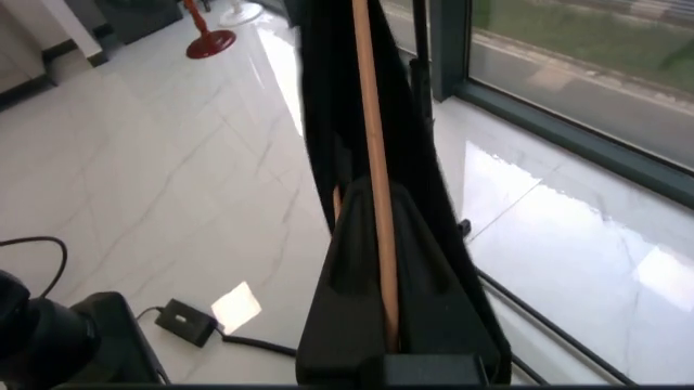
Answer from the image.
> Does the camera see the spot at pixel (285, 350) from a shorter distance than the spot at pixel (89, 314)?
No
> Measure the spot at pixel (285, 350) to the spot at pixel (89, 314), straight line. Roughly is fine. Write numbers in words.
Seventy-four centimetres
